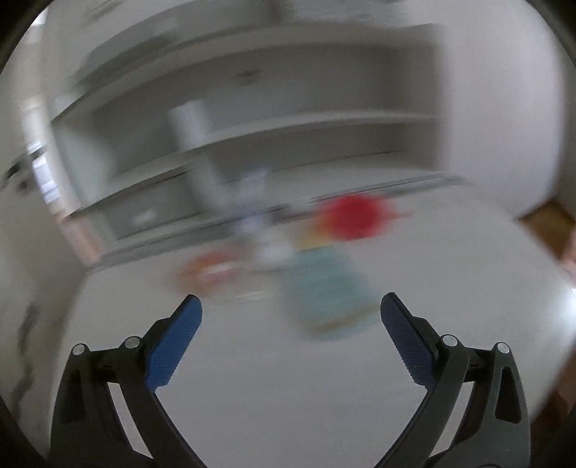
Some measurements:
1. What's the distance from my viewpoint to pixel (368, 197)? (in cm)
Roughly 35.9 cm.
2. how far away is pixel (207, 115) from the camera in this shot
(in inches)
Roughly 16.3 in.
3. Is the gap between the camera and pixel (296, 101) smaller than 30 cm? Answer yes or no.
no
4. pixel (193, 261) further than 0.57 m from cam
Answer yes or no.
no
